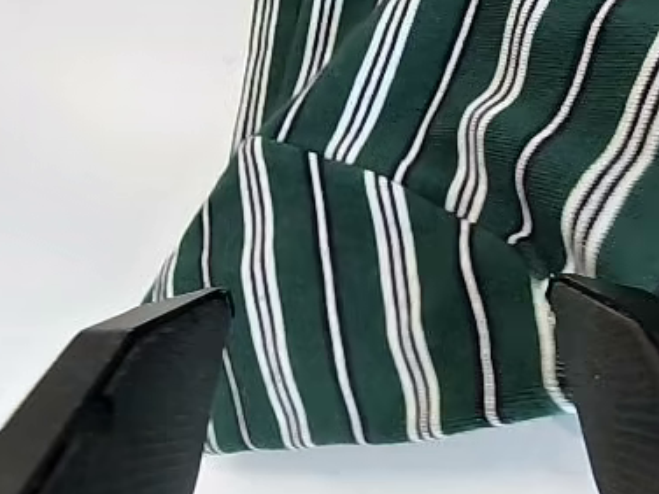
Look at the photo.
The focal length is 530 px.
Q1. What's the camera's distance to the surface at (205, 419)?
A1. I'd say 9.1 cm.

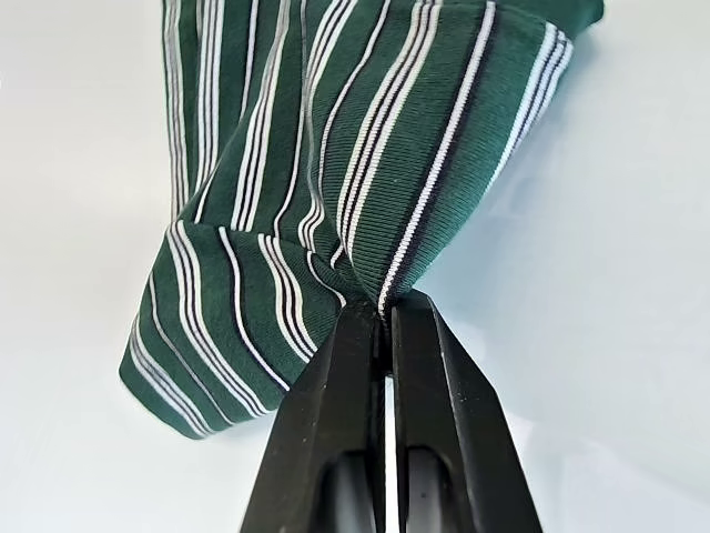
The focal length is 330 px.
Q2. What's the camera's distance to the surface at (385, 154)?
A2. I'd say 8.7 cm.

